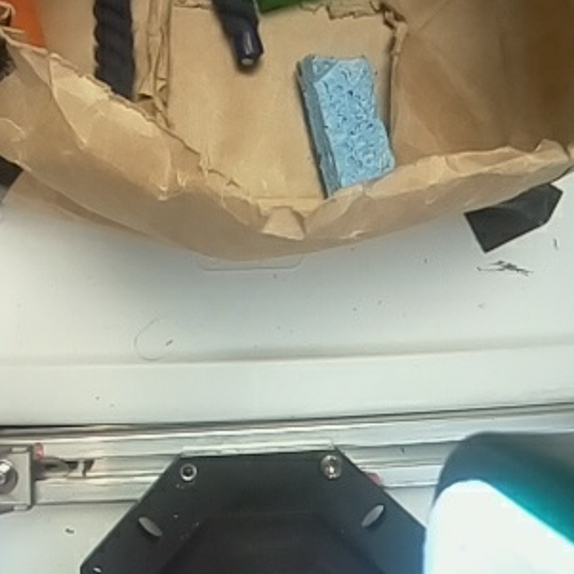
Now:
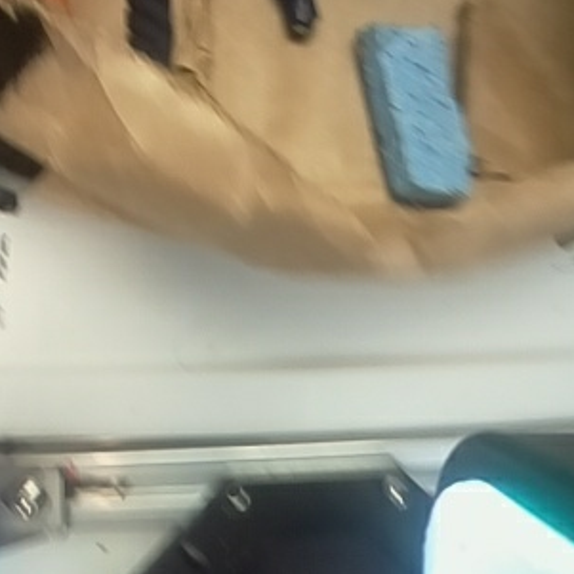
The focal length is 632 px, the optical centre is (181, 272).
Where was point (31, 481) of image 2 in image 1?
[3, 463]
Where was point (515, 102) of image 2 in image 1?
[438, 123]
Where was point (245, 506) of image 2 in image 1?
[198, 483]
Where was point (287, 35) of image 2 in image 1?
[236, 67]
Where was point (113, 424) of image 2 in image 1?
[81, 413]
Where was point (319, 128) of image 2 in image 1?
[265, 148]
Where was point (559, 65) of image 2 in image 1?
[477, 91]
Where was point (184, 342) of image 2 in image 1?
[145, 338]
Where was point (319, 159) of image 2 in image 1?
[265, 174]
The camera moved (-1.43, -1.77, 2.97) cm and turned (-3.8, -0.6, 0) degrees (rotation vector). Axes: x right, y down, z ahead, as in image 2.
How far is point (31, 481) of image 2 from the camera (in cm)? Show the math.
In image 1: (3, 463)
Lens distortion: small
With the camera's turn undone = (3, 463) rotated by (3.8, 0.6, 0) degrees = (13, 418)
Parallax in y = 418 − 481 = -63 px
Pixels from centre = 418 − 272 = 146 px
Depth = (focal length × move down − pixels from centre × move ahead) ÷ parallax = (632 × (-1.77) − 146 × 2.97) ÷ (-63) = (-1118.64 − 433.62) ÷ (-63) = -1552.26 ÷ (-63) = 24.6 cm
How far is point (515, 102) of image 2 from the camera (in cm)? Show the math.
In image 1: (438, 123)
Lens distortion: too large to triangulate
Estimated depth ≈ 24.3 cm
